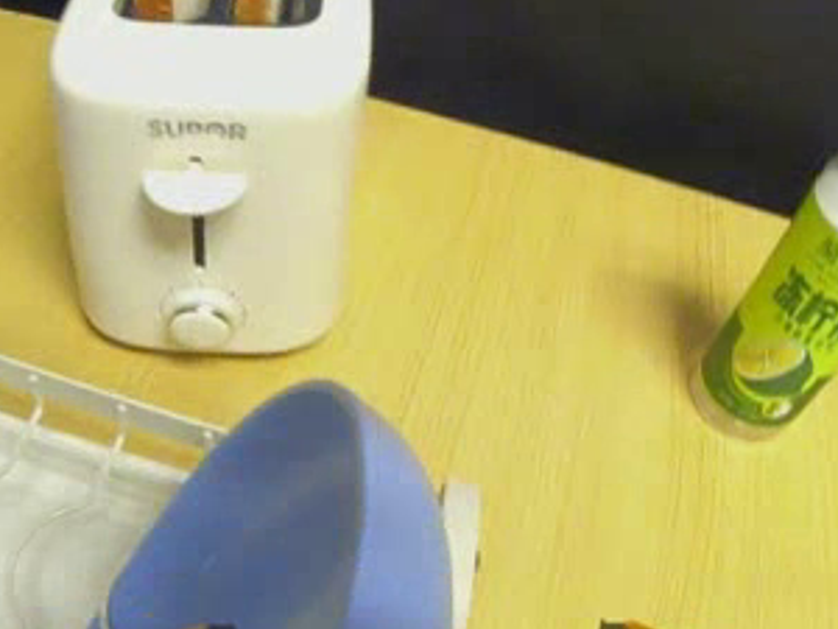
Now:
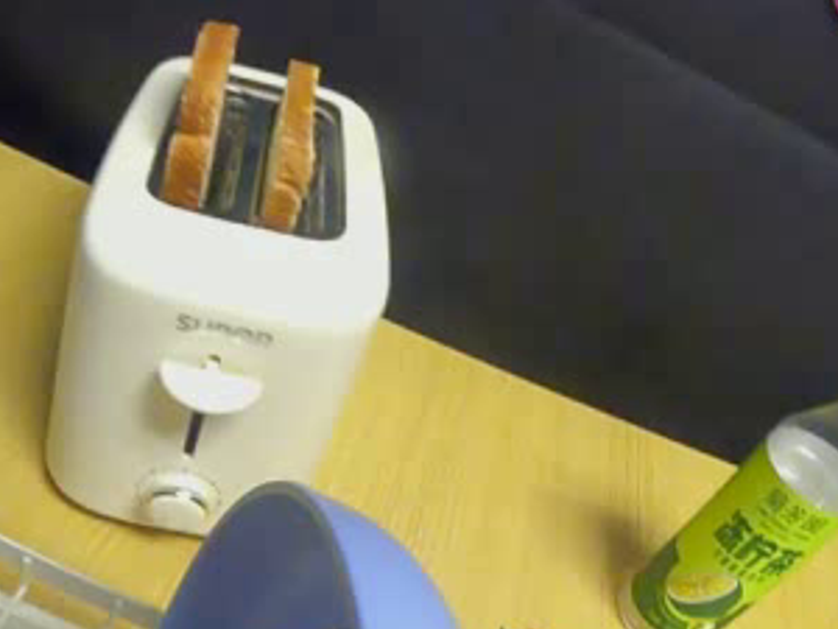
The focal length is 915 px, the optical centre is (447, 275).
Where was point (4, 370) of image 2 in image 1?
[38, 221]
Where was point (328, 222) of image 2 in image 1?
[305, 10]
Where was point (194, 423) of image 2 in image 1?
[195, 231]
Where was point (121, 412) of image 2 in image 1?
[124, 232]
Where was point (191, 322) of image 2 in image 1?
[163, 127]
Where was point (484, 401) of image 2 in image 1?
[538, 184]
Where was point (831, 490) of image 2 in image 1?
out of view
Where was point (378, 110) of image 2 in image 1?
out of view
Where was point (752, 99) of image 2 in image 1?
out of view
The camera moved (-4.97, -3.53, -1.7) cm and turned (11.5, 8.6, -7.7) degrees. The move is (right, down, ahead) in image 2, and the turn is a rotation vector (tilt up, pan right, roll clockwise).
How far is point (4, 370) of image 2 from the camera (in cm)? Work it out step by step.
In image 1: (38, 221)
Lens distortion: too large to triangulate
Depth by eye ≈ 43.4 cm
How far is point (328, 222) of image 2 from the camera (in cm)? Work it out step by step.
In image 1: (305, 10)
Lens distortion: too large to triangulate
Depth by eye ≈ 38.0 cm
